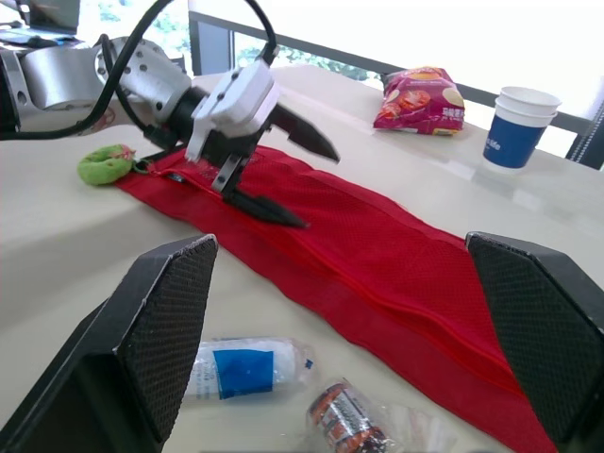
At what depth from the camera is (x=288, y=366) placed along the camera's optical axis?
23.2 cm

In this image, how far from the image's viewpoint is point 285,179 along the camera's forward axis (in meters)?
0.422

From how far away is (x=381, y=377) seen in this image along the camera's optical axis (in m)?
0.245

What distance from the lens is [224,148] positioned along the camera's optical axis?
28.5cm

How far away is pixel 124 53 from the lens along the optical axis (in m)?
0.246

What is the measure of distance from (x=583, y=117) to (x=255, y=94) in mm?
697

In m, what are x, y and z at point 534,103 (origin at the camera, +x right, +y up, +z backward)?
(0.287, 0.153, -0.452)

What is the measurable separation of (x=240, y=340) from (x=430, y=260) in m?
0.182

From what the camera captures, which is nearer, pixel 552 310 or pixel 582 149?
pixel 552 310

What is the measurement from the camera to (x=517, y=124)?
1.533ft

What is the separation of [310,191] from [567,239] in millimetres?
281

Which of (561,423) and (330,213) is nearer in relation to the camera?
(561,423)

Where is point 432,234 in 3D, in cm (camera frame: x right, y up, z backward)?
(12.6, -0.7, -35.9)

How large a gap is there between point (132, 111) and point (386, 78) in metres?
0.510

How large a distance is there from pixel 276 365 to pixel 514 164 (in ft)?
1.431

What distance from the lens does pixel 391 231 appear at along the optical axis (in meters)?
0.356

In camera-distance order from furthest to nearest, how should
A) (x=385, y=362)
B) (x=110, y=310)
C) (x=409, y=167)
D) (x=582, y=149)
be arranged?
(x=582, y=149), (x=409, y=167), (x=385, y=362), (x=110, y=310)

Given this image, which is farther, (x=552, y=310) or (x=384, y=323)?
(x=384, y=323)

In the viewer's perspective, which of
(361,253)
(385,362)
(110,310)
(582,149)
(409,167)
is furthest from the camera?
(582,149)

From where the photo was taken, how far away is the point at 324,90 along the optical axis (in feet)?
2.427

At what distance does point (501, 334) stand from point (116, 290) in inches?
3.30

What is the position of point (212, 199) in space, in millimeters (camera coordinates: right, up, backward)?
(-93, 28, -382)

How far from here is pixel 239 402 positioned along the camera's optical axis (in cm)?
22.6
